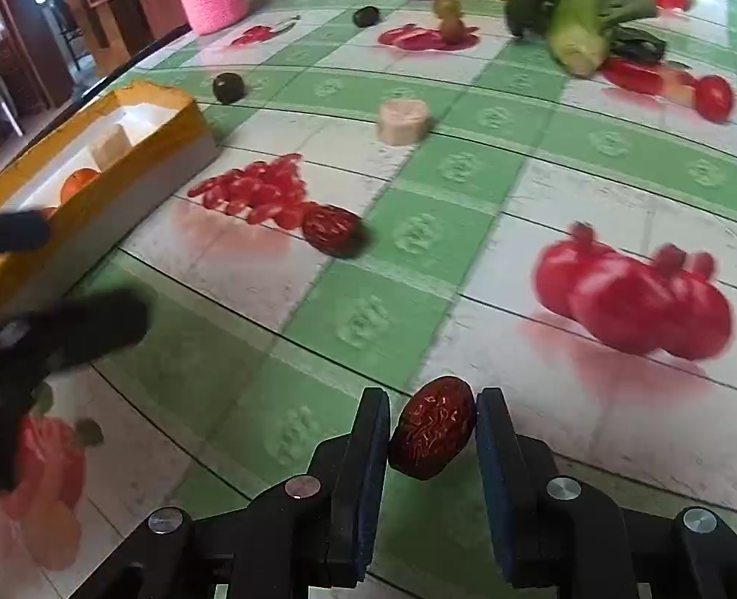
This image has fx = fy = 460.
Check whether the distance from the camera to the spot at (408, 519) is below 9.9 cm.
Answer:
no
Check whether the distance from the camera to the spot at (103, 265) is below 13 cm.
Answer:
no
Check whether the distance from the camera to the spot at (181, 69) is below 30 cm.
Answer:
no
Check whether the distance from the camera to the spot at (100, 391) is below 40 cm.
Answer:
yes
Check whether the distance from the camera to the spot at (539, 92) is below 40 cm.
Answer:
yes
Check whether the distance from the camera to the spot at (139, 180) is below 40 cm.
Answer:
yes
